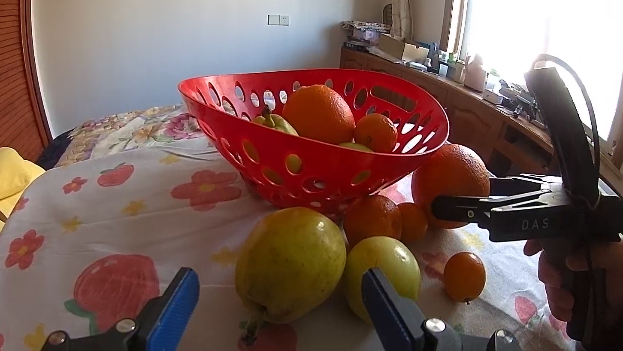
Q1. Pretend the robot grabs the red perforated basket at pixel <327, 171> and brings it to the small tangerine at pixel <465, 276>. Does the gripper carry it left or right in the frame?
A1. right

Q2. The small tangerine at pixel <465, 276> is where the large yellow-green pear at pixel <290, 263> has to end up. Which way does it move, left or right?
A2. right

Q3. In the camera view, which way is the wooden sideboard at pixel <477, 111> from the red perforated basket at pixel <327, 171>: left or right?
A3. right

Q4. would the wooden sideboard at pixel <477, 111> travel farther from the camera or closer to it on its way to the small tangerine at pixel <465, 276>?
A4. closer

Q5. Looking at the red perforated basket at pixel <327, 171>, would the wooden sideboard at pixel <477, 111> have to come closer to the camera or go farther from it to end up there?
A5. closer

